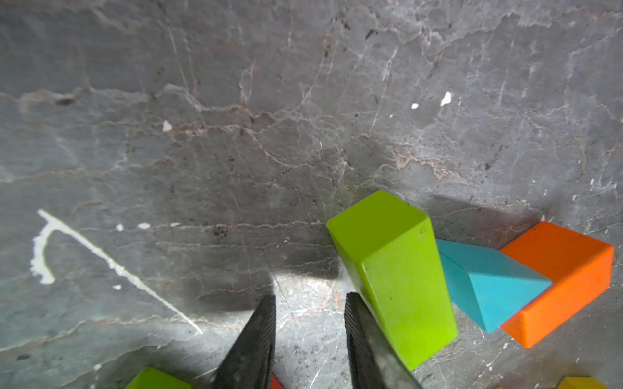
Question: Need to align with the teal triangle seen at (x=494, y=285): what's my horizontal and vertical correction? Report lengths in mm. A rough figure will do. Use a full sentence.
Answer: In the wrist camera view, aligning the jaws with the teal triangle seen at (x=494, y=285) takes a move of 74 millimeters right and 15 millimeters up.

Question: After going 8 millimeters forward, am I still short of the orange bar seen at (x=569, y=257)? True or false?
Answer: True.

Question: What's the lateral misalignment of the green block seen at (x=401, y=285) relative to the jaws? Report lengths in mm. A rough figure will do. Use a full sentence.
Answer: The off-center distance of the green block seen at (x=401, y=285) from the gripper centerline is 30 millimeters right.

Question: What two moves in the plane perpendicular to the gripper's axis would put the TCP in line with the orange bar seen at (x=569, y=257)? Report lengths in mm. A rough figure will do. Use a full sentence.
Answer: The end effector points straight at the orange bar seen at (x=569, y=257) after shifting 126 millimeters right and 12 millimeters up.

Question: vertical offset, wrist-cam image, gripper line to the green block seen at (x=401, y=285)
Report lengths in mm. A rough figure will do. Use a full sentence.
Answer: In the wrist camera image, the vertical offset of the green block seen at (x=401, y=285) from the gripper's pointing line is 28 millimeters up.

